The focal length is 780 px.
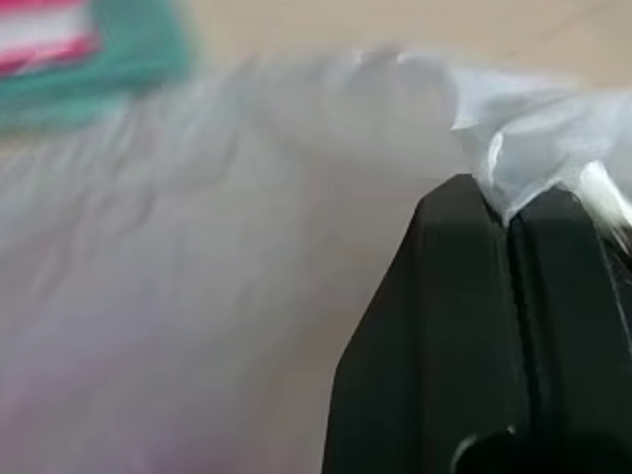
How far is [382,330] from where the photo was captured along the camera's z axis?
0.068 metres

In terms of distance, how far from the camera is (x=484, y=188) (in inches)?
3.15

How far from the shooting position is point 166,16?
383 millimetres

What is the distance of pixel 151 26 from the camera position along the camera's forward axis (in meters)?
0.376

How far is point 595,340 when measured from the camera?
0.062m

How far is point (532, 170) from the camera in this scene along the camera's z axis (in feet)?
0.273

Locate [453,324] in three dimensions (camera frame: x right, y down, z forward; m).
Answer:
(0.011, 0.007, 0.064)

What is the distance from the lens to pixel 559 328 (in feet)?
0.205

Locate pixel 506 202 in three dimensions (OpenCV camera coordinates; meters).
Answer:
(0.019, -0.004, 0.078)

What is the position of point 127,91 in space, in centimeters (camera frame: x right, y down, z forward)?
(-8.3, -6.5, 35.2)

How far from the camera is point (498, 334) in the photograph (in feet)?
0.206

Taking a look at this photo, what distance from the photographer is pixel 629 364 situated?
6.0 cm
